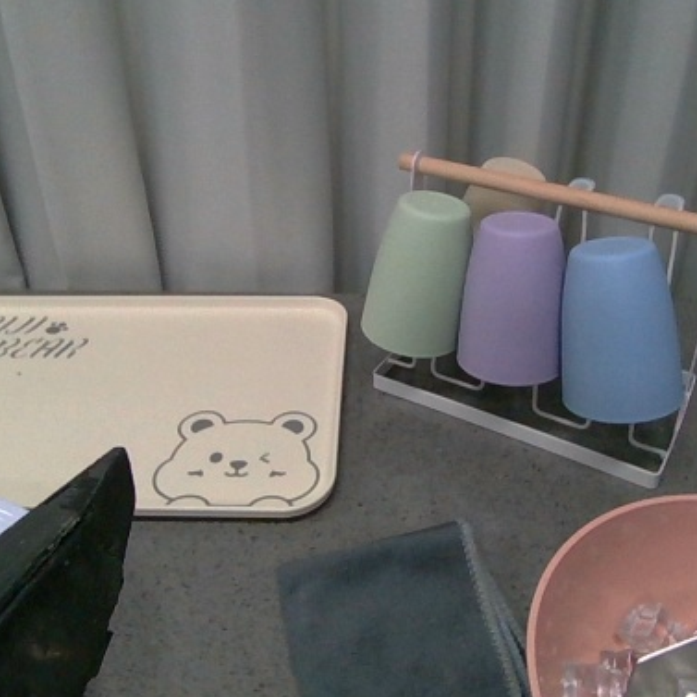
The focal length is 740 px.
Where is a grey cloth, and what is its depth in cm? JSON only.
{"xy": [402, 629], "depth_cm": 40.6}
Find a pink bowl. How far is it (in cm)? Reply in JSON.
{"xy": [681, 551], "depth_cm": 37.6}
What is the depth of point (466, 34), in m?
0.65
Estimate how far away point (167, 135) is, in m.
0.67
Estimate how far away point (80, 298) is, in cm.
72.7
